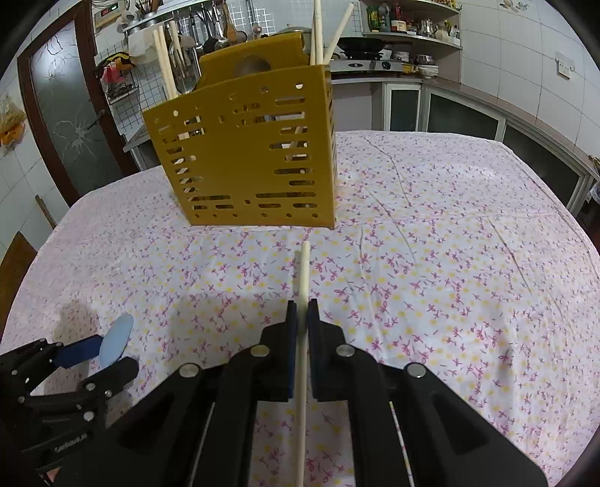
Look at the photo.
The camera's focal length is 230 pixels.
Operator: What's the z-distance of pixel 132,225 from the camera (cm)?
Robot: around 24.1 cm
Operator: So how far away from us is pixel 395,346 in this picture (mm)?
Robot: around 119 mm
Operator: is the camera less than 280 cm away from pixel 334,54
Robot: yes
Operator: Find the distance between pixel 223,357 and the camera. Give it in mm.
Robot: around 128 mm
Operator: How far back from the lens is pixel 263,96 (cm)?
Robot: around 12.3 cm
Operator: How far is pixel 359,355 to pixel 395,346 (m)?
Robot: around 0.066 m
